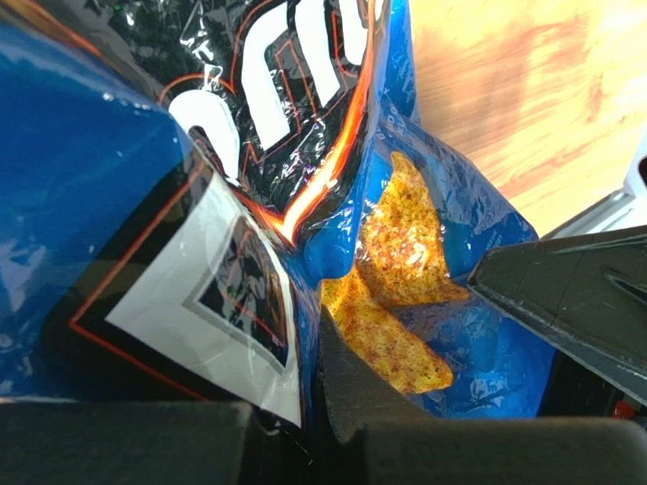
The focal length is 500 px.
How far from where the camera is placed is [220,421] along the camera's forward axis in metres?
0.033

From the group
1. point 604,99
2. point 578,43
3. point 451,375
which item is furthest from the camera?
point 604,99

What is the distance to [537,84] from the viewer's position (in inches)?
11.72

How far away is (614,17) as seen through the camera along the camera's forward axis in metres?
0.333

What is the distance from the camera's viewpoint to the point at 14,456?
1.22 inches

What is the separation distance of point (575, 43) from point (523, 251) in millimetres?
239

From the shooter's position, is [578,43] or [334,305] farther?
[578,43]

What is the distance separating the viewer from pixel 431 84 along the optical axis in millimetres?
227

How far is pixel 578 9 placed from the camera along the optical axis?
11.61 inches

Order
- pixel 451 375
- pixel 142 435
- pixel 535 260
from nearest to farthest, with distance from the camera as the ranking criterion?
pixel 142 435
pixel 535 260
pixel 451 375

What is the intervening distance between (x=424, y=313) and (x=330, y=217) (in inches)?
1.86

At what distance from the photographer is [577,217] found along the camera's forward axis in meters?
0.467

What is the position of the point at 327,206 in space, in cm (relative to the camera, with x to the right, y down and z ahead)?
(0.1, -1.1, 14.7)

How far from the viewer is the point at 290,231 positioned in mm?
140

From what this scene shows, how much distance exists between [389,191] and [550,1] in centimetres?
18.5

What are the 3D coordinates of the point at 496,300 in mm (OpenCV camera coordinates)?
(46, 16, 132)

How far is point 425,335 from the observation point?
6.40 inches

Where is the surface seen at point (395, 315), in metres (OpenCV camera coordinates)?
(0.024, 0.025, 0.165)

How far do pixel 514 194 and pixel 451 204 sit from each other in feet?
0.631

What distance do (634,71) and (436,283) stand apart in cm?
35.9

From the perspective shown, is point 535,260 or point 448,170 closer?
point 535,260

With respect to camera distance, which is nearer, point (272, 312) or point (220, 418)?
point (220, 418)

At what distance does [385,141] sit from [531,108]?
186 millimetres
